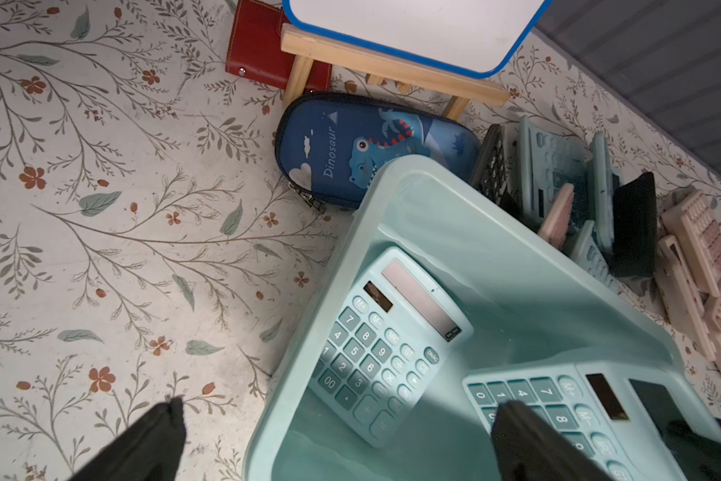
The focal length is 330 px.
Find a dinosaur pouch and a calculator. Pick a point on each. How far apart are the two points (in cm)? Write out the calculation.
Dinosaur pouch: at (342, 134), depth ≈ 32.3 cm
Calculator: at (401, 324), depth ≈ 31.4 cm
Offset in the image plane ≈ 18.0 cm
Depth offset = 32.3 - 31.4 = 0.9 cm
Straight-line distance = √(offset in the image plane² + depth offset²) = √(18.0² + 0.9²) = 18.0 cm
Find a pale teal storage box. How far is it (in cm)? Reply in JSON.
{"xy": [489, 281], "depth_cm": 29.8}
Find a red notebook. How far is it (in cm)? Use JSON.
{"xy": [257, 61], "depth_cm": 32.7}
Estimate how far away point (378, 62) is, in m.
0.285
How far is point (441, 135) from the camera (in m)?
0.350
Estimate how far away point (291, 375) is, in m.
0.167
